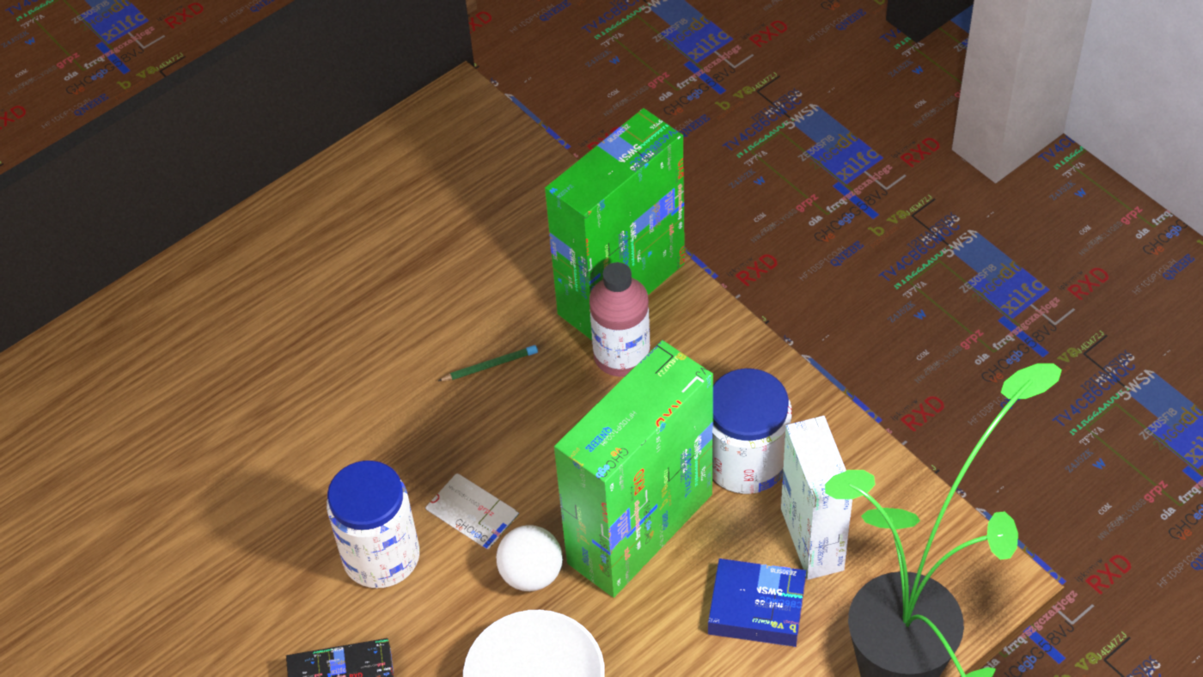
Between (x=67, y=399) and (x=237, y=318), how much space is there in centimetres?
20.7

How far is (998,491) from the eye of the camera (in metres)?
3.072

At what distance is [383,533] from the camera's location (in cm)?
199.4

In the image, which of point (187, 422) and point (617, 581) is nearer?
point (617, 581)

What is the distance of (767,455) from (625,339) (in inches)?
8.28

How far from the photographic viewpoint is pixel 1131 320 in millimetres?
3248

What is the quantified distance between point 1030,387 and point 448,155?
895 mm

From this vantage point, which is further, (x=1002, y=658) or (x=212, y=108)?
(x=1002, y=658)

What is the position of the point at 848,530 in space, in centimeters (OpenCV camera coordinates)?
(24.5, 19.0, 200.5)

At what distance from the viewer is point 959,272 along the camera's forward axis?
3319 millimetres

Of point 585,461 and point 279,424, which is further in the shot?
point 279,424

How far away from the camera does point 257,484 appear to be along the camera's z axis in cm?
216.1

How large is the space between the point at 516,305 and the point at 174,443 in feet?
1.337

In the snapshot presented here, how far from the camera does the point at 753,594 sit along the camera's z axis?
202.9 centimetres

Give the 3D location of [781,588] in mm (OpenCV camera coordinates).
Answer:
(181, 251, 2031)

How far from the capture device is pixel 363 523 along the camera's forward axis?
1978mm

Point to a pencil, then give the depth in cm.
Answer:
(491, 363), 223.1 cm

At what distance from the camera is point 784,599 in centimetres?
202.4
